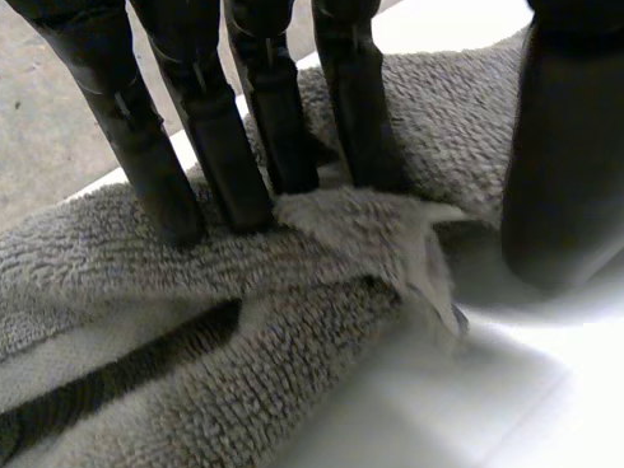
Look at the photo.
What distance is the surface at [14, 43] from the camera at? Roughly 50.7 cm
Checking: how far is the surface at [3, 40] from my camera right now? Roughly 50.2 cm
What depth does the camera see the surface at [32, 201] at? Roughly 54.3 cm
